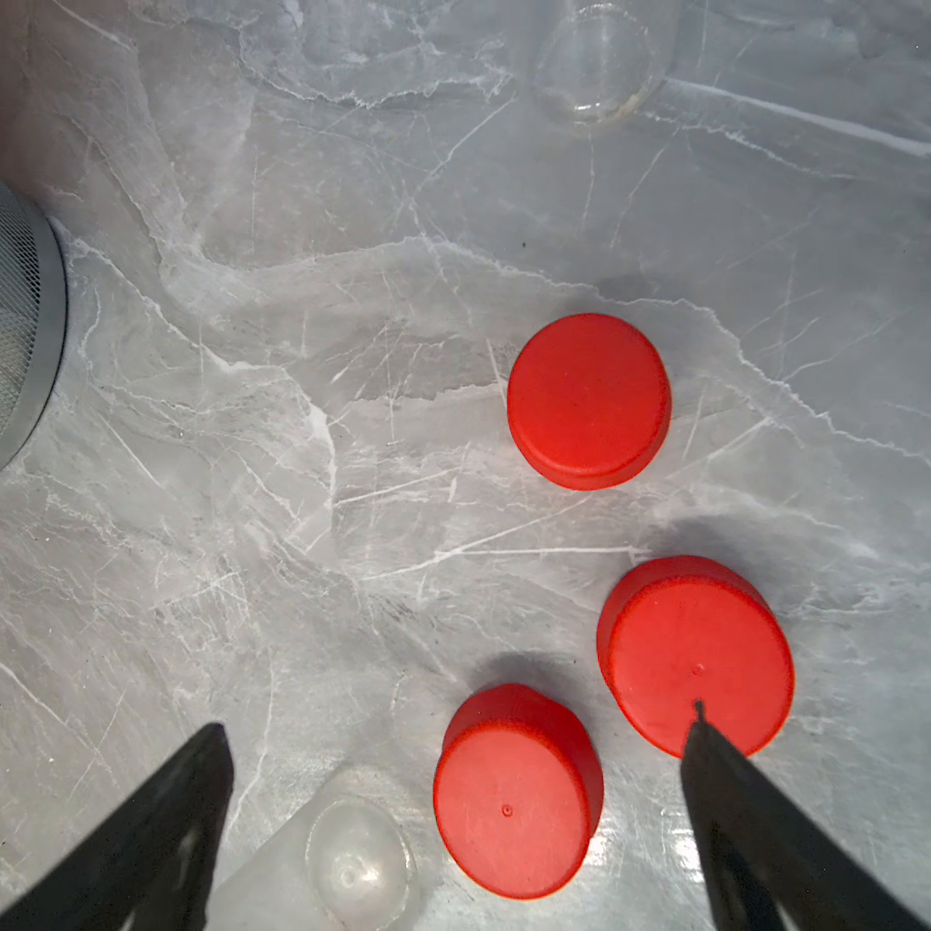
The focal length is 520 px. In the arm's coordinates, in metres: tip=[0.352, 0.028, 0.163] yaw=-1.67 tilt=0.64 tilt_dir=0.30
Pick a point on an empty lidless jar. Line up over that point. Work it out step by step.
Empty lidless jar: at (361, 858)
Spot straight below the gripper: (550, 613)
Error right in the picture ~ -0.092 m
Error up in the picture ~ -0.114 m
Picture right, in the arm's axes = (cos(yaw), sin(yaw)) = (cos(-1.67), sin(-1.67)) = (-0.099, -0.995)
Picture up, in the arm's axes = (-sin(yaw), cos(yaw)) = (0.995, -0.099)
Move = error right * picture right + error up * picture up = -0.092 * (-0.099, -0.995) + (-0.114) * (0.995, -0.099) = (-0.104, 0.103) m
New position = tip + move = (0.352, 0.028) + (-0.104, 0.103) = (0.248, 0.131) m
Length of the move = sqrt((-0.104)**2 + 0.103**2) = 0.146 m
Already lined up (within 0.02 m)? 0.146 >= 0.02, so no
